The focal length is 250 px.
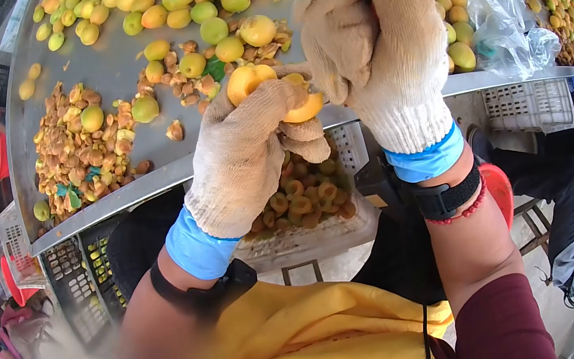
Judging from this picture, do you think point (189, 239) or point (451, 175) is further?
point (189, 239)

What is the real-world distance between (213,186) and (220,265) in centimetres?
8.3

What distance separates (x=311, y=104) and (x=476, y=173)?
0.478 feet

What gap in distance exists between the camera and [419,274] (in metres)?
0.26

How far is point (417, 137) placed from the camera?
5.39 inches

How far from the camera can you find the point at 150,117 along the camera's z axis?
297 millimetres

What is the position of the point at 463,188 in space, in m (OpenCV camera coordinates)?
(0.132, 0.005, 0.148)

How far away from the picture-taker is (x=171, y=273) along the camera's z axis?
0.630 feet

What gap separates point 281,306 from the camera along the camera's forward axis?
0.33m

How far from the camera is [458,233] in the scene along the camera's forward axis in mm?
168

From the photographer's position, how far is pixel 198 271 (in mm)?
190

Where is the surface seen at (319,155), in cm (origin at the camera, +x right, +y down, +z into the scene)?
(2.6, -1.9, 19.6)

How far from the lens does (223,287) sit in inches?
9.15

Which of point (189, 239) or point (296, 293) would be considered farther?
point (296, 293)

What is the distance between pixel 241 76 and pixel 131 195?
0.21m

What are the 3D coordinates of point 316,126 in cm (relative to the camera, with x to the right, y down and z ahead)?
(2.2, -4.0, 18.3)

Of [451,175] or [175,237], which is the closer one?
[451,175]

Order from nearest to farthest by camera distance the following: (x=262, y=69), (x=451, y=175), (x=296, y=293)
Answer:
(x=451, y=175), (x=262, y=69), (x=296, y=293)

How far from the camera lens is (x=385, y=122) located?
5.45 inches

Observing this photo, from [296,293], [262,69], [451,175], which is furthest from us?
[296,293]

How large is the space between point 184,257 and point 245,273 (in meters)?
0.09

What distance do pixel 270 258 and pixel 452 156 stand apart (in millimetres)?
406

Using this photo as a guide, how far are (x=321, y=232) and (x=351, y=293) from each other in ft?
0.83
